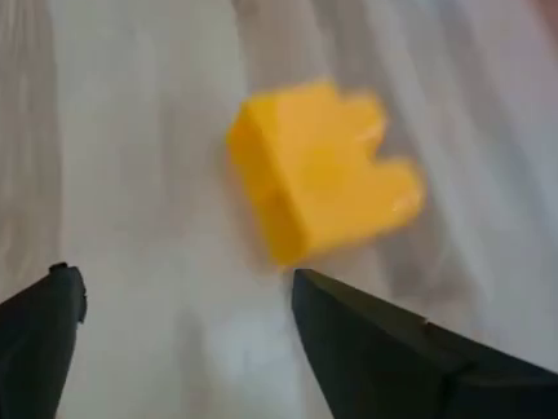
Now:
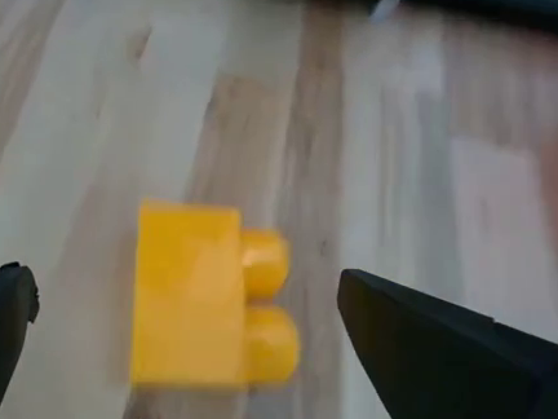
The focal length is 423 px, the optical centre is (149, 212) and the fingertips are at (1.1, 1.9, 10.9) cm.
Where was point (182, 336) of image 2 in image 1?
[337, 201]
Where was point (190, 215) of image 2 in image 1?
[300, 96]
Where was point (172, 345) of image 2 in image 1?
[332, 212]
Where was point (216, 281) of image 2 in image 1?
[343, 146]
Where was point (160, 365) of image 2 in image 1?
[330, 231]
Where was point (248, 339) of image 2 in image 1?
[387, 186]
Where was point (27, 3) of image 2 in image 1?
out of view
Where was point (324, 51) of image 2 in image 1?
out of view
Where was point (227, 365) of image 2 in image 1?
[383, 213]
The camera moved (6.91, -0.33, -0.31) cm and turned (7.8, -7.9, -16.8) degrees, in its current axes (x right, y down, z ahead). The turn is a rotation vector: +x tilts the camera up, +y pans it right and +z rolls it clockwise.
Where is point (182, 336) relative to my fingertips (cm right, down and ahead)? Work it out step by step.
Match in image 1: (337, 201)
Lens distortion: small
With the camera's turn undone = (337, 201) rotated by (-7.8, 7.9, 16.8) degrees = (401, 329)
Shift in x = 401 - 182 = 219 px
Pixels from centre = 401 - 149 = 252 px
Depth = (focal length * move right - pixels from centre * move ahead) / shift = (423 * 6.91 - 252 * (-0.31)) / 219 = (2922.93 - (-78.12)) / 219 = 3001.05 / 219 = 13.7 cm
Right of the camera = (x - centre x) * depth / focal length = (182 - 149) * 13.7 / 423 = 1.1 cm
Down from the camera = (y - centre y) * depth / focal length = (336 - 212) * 13.7 / 423 = 4.0 cm
From the fingertips = (right, down, depth) - fingertips = (1.1, 4.0, 13.7) - (1.1, 1.9, 10.9) = (0.0, 2.1, 2.8) cm
Between the fingers? no
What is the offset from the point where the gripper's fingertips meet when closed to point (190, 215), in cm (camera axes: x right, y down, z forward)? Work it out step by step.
Match in image 1: (300, 96)
Lens distortion: small
With the camera's turn undone = (300, 96) rotated by (-7.8, 7.9, 16.8) degrees = (385, 209)
Shift in x = 385 - 190 = 195 px
Pixels from centre = 385 - 149 = 236 px
Depth = (focal length * move right - pixels from centre * move ahead) / shift = (423 * 6.91 - 236 * (-0.31)) / 195 = (2922.93 - (-73.16)) / 195 = 2996.09 / 195 = 15.4 cm
Right of the camera = (x - centre x) * depth / focal length = (190 - 149) * 15.4 / 423 = 1.5 cm
Down from the camera = (y - centre y) * depth / focal length = (215 - 212) * 15.4 / 423 = 0.1 cm
From the fingertips = (right, down, depth) - fingertips = (1.5, 0.1, 15.4) - (1.1, 1.9, 10.9) = (0.4, -1.8, 4.5) cm
Between the fingers? no
